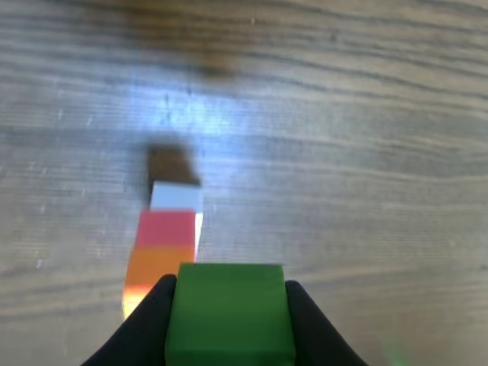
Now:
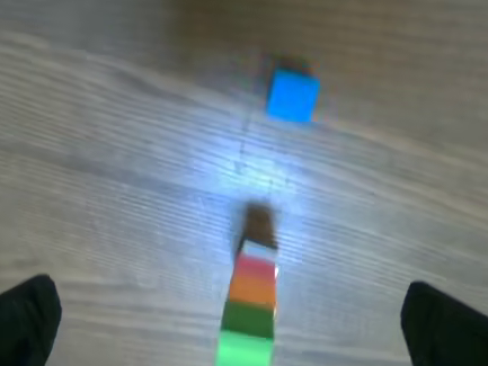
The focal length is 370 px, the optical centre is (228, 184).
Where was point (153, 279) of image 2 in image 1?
[52, 254]
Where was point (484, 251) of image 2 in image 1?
[462, 134]
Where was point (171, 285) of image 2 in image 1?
[78, 255]
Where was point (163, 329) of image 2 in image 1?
[89, 303]
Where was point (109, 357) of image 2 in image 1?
[37, 343]
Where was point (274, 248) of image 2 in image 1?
[195, 183]
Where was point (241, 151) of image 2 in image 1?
[109, 59]
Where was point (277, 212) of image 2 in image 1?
[188, 137]
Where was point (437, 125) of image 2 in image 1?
out of view
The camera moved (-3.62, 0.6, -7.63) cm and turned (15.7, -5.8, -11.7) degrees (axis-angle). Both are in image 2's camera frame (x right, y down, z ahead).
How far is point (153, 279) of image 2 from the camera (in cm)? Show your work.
Match in image 1: (52, 254)
Lens distortion: small
Without the rotation = (52, 254) rotated by (-15.7, 5.8, 11.7) degrees = (63, 325)
Shift in x = 63 − 153 = -90 px
Pixels from centre = 63 − 228 = -165 px
Depth = (focal length × move right − pixels from centre × move ahead) ÷ shift = (370 × (-3.62) − (-165) × (-7.63)) ÷ (-90) = (-1339.4 − 1258.95) ÷ (-90) = -2598.35 ÷ (-90) = 28.9 cm
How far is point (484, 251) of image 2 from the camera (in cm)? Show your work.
Match in image 1: (462, 134)
Lens distortion: small
Without the rotation = (462, 134) rotated by (-15.7, 5.8, 11.7) degrees = (519, 293)
Shift in y = 293 − 251 = 42 px
Pixels from centre = 293 − 184 = 109 px
Depth = (focal length × move down − pixels from centre × move ahead) ÷ shift = (370 × 0.6 − 109 × (-7.63)) ÷ 42 = (222 − (-831.67)) ÷ 42 = 1053.67 ÷ 42 = 25.1 cm
